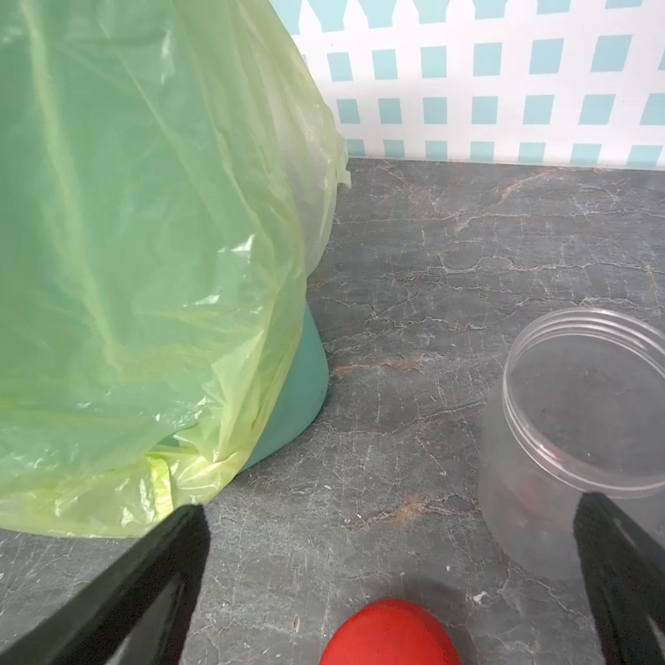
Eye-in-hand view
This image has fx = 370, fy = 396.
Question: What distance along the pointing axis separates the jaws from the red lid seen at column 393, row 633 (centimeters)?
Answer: 3.1

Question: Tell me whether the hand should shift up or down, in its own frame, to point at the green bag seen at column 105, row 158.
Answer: up

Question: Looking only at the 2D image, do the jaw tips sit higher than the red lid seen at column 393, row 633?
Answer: yes

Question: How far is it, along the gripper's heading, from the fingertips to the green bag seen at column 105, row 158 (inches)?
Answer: 1.8

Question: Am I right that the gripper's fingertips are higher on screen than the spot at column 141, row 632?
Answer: yes

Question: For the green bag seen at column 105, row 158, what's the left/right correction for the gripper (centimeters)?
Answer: left: 7.7

